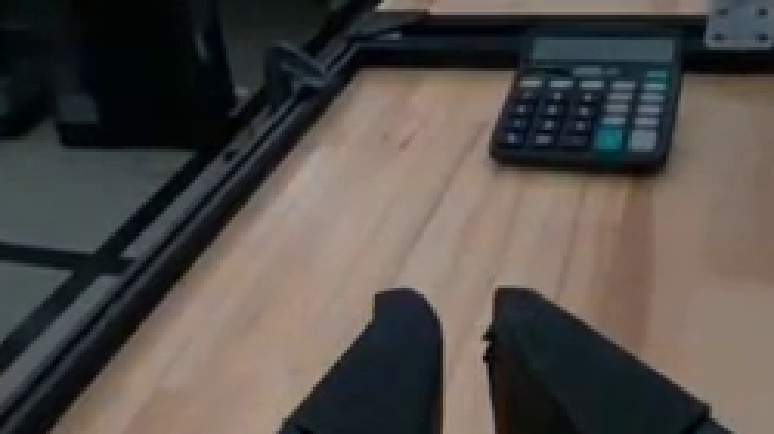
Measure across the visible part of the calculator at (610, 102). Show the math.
Real size ≈ 11.6 cm
Edge pixels: (506, 102), (676, 102)
Size in the image = 676 − 506 = 170 px
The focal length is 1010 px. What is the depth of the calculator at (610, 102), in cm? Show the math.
Depth = focal length × real size / size in the image = 1010 × 11.6 / 170 = 68.9 cm
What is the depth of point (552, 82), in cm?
72.3
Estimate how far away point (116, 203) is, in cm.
250.4
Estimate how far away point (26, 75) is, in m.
2.972
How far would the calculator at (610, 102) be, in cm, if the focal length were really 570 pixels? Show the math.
Depth = focal length × real size / size in the image = 570 × 11.6 / 170 = 38.9 cm
